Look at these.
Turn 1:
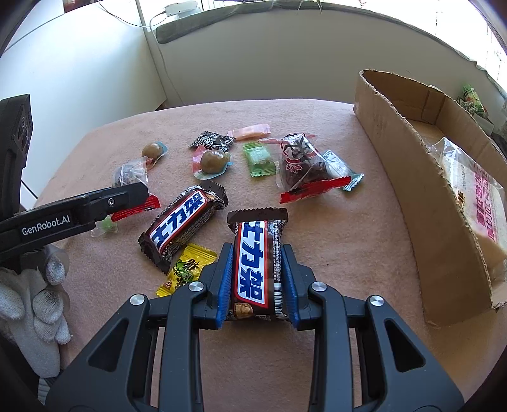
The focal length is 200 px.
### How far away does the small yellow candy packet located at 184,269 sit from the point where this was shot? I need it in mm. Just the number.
117

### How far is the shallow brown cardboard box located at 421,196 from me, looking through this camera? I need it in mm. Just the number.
92

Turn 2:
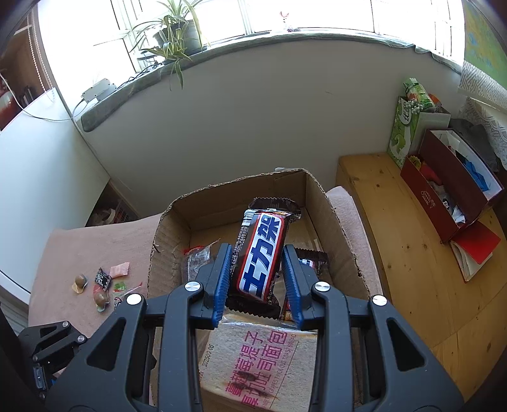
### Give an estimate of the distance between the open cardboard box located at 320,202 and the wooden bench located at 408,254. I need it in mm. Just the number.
416

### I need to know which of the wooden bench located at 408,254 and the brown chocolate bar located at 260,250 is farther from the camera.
wooden bench

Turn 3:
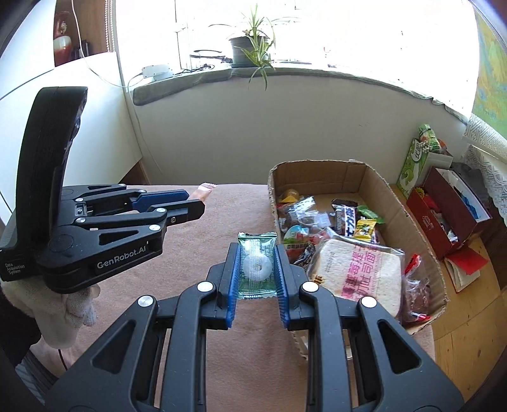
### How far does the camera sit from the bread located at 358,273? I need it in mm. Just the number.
167

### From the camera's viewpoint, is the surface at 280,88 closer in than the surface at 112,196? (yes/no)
No

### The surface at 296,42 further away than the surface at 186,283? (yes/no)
Yes

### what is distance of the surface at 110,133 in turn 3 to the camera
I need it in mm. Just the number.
564

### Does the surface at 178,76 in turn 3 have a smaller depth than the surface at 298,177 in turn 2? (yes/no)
No

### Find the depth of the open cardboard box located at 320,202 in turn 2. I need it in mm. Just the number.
183

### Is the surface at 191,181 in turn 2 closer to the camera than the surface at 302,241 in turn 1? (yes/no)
No

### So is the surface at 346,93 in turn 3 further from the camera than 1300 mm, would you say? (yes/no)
No

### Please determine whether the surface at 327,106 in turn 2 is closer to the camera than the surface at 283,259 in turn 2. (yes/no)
No

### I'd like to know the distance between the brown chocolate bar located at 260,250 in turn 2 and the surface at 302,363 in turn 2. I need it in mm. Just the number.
97

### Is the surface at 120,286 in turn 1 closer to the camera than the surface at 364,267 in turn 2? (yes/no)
Yes

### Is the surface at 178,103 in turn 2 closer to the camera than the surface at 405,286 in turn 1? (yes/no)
No

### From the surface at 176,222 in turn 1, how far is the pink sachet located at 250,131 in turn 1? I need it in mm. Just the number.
128

